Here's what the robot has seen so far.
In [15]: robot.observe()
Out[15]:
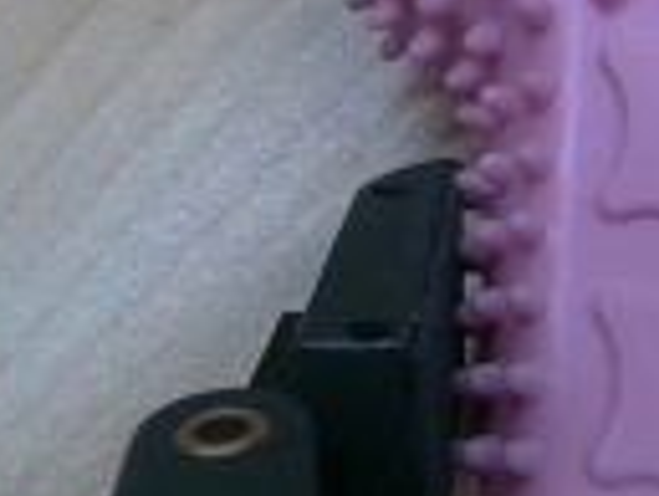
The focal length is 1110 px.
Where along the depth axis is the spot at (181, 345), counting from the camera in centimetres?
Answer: 12.5 centimetres.
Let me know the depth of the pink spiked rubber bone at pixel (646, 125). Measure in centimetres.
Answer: 7.5 centimetres.
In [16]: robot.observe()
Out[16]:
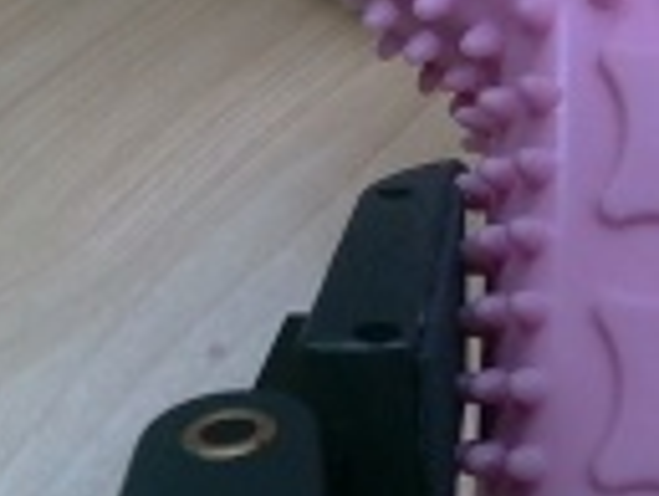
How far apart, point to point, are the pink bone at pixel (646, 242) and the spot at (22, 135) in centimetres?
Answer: 18.5 centimetres.
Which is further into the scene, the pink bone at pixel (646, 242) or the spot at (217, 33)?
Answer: The spot at (217, 33).
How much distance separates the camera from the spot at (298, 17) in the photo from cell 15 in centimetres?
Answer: 12.9 centimetres.
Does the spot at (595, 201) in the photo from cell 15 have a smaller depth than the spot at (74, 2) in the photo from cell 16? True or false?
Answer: True.
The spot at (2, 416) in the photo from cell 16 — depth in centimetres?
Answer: 21.6 centimetres.
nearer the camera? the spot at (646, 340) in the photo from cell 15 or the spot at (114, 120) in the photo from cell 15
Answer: The spot at (646, 340) in the photo from cell 15.
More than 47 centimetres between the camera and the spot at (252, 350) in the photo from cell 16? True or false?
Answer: False.
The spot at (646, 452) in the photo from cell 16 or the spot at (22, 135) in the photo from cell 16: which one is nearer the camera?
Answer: The spot at (646, 452) in the photo from cell 16.
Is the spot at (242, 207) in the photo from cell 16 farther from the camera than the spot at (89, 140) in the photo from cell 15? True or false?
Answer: True.
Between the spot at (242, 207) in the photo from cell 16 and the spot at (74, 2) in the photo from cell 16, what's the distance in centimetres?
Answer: 6.3 centimetres.
